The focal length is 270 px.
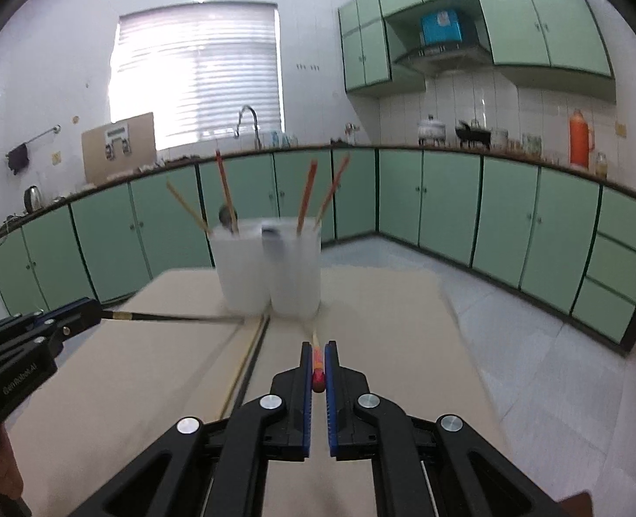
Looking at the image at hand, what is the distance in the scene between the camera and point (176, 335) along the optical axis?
12.98 inches

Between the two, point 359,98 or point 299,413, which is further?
point 359,98

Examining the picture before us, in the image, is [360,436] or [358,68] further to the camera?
[358,68]

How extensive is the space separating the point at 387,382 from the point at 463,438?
206mm

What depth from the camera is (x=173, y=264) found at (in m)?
1.52

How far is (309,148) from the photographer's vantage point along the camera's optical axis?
1.73 meters

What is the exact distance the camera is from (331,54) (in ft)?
6.82

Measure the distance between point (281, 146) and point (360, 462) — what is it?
2.32 metres

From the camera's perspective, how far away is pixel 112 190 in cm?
119.2

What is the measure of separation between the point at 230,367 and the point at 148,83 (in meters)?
2.27

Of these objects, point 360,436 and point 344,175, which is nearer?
point 360,436

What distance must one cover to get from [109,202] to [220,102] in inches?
46.54

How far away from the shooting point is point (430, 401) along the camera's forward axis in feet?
0.69

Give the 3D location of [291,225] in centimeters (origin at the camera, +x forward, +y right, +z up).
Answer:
(37.6, -3.7, 4.7)

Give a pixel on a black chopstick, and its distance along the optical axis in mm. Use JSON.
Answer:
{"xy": [254, 356], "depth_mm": 287}

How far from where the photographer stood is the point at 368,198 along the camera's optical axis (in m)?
2.13

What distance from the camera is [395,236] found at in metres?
2.10

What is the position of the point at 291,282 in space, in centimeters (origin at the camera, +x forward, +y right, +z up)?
(33.7, -3.3, -3.0)
